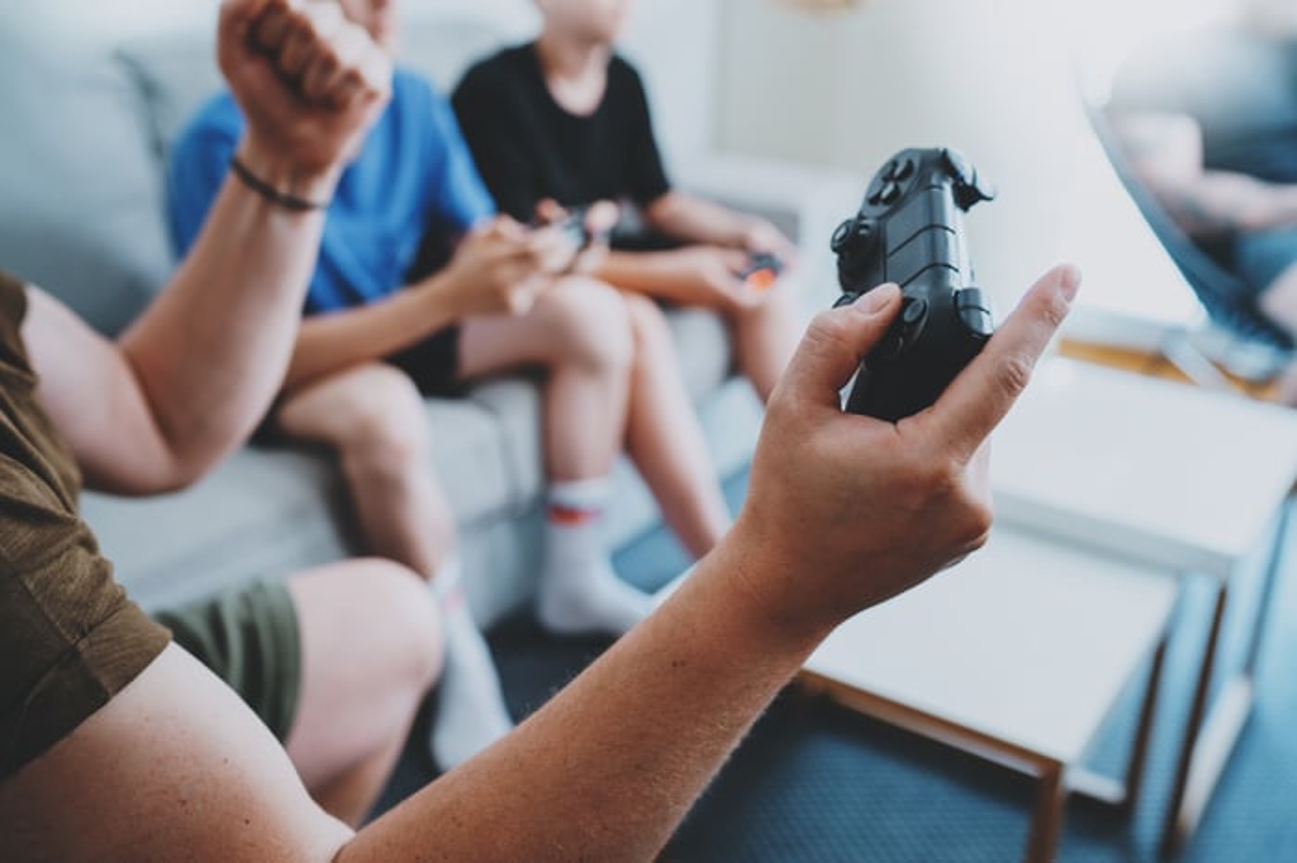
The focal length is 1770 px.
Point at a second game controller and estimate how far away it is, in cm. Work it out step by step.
Location: (923, 275)
Opposite edges: (908, 415), (923, 150)
Size in the image = sqrt((923 - 908)**2 + (415 - 150)**2) = 265 px
Physical size ~ 14.1 cm
Depth = focal length * physical size / size in the image = 1770 * 14.1 / 265 = 94.2 cm
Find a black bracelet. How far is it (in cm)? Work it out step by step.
Location: (271, 189)
Opposite edges: (230, 167), (327, 208)
Size in the image = sqrt((327 - 230)**2 + (208 - 167)**2) = 105 px
Physical size ~ 7.1 cm
Depth = focal length * physical size / size in the image = 1770 * 7.1 / 105 = 119.7 cm
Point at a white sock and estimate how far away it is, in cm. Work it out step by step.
Location: (464, 680)
Opposite edges: (453, 558), (469, 758)
Size in the image = sqrt((469 - 453)**2 + (758 - 558)**2) = 201 px
Physical size ~ 19.2 cm
Depth = focal length * physical size / size in the image = 1770 * 19.2 / 201 = 169.1 cm
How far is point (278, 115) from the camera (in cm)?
119.6
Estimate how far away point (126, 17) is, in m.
1.98
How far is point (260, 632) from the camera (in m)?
1.25
